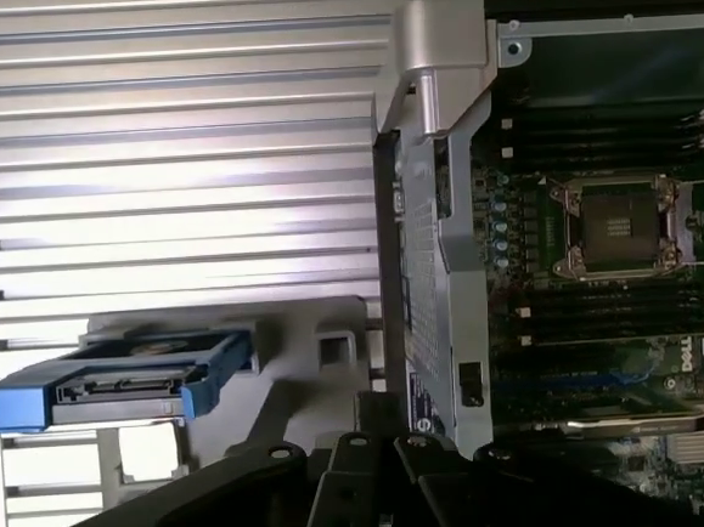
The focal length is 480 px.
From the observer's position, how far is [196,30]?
37.0 centimetres

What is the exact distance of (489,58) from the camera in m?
0.210

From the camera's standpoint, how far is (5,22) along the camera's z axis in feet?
1.207

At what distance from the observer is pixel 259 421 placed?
0.954 feet

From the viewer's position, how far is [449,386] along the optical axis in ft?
0.723

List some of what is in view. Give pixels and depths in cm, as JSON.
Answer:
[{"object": "disk", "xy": [117, 389], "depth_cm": 22.4}]

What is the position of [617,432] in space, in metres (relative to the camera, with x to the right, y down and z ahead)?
(0.164, 0.105, 0.296)

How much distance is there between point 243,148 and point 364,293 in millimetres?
147

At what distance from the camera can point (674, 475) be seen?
1.204 ft

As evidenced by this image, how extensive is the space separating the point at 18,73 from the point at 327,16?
246 millimetres

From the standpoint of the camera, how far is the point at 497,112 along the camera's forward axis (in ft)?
1.144

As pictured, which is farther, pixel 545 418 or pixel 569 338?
pixel 569 338

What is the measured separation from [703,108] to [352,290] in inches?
11.38

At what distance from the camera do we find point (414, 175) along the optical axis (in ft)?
0.913

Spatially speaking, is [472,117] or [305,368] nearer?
[472,117]

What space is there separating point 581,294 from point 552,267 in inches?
1.17

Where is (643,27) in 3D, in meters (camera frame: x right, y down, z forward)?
(0.127, -0.103, 0.211)
